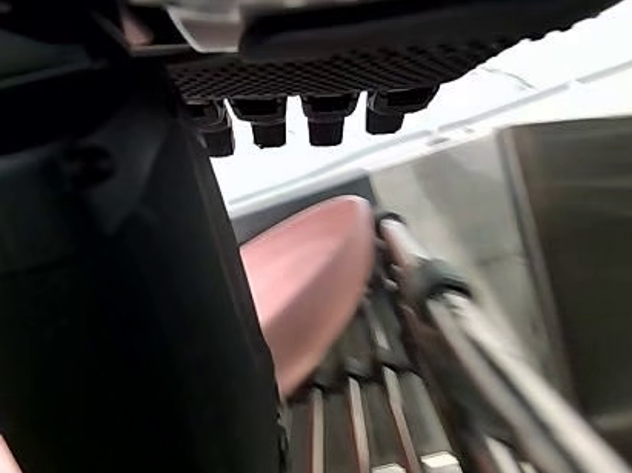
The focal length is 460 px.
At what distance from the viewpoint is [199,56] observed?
61 millimetres

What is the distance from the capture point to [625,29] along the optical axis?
1.268ft

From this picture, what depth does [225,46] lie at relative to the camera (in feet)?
0.193

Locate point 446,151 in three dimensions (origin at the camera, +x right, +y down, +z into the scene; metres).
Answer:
(0.069, -0.046, 0.252)

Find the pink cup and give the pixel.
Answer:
(312, 284)

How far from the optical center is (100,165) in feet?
0.138

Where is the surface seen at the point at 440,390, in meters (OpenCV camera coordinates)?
(0.019, 0.024, 0.075)

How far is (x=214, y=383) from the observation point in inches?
2.13

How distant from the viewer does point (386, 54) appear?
0.217 ft

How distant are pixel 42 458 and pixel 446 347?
0.056 m

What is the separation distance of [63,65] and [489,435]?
2.76 inches

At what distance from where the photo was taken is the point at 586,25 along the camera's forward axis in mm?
386

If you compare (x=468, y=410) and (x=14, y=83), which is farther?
(x=468, y=410)

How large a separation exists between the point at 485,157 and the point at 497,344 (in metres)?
0.196

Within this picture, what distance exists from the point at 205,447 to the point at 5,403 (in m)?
0.022

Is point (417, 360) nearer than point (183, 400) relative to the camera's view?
No

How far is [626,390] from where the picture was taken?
8.33 inches

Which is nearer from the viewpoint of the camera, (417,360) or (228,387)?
(228,387)
